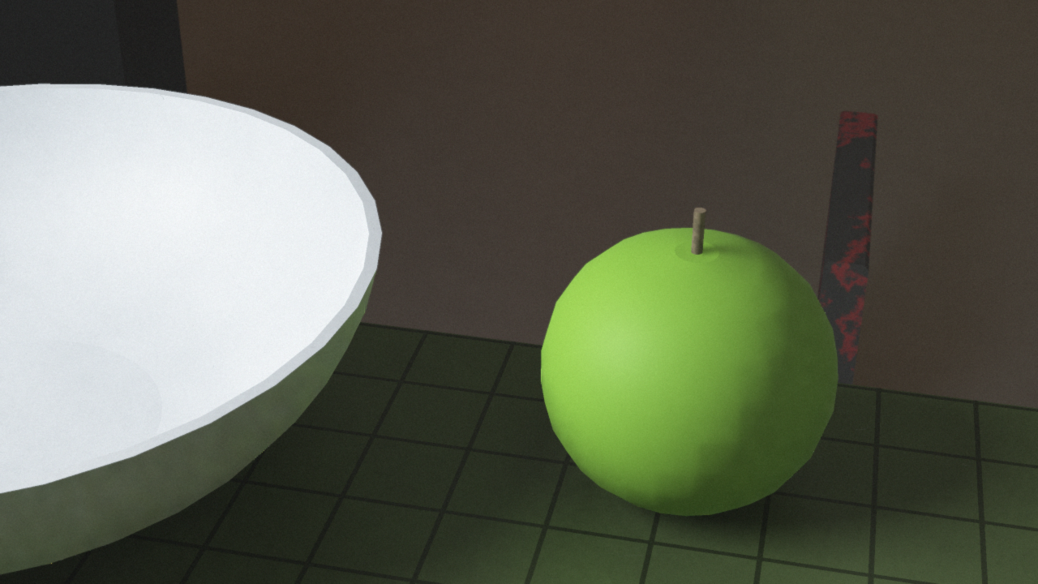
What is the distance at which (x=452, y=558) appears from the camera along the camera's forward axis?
0.338 metres

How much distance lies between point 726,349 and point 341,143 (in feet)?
6.839

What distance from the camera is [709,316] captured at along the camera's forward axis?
12.49 inches

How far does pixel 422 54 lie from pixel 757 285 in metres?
2.388

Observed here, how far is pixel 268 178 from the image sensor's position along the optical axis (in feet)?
1.341

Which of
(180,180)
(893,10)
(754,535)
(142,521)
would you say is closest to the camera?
(142,521)

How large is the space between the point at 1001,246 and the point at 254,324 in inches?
72.93

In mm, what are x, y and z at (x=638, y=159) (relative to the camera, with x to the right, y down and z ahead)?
(181, -201, 2319)

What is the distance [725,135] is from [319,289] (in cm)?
205.9

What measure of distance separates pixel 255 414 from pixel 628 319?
7.9cm

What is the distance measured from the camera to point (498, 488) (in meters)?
0.359

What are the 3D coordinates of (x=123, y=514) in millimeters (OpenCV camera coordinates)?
(-76, 43, 294)

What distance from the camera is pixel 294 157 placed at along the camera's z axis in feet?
1.315

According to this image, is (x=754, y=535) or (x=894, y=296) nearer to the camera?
(x=754, y=535)

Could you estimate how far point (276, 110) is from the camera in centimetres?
246.3

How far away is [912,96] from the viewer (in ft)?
8.289

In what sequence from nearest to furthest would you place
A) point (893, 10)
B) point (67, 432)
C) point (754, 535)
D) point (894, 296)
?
point (754, 535)
point (67, 432)
point (894, 296)
point (893, 10)

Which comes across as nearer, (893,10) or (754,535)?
(754,535)

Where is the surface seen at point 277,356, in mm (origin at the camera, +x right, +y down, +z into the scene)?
(-59, 16, 377)

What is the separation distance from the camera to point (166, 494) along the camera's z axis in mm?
299

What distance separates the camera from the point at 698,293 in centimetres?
32.0

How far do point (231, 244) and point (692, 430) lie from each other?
0.154 metres
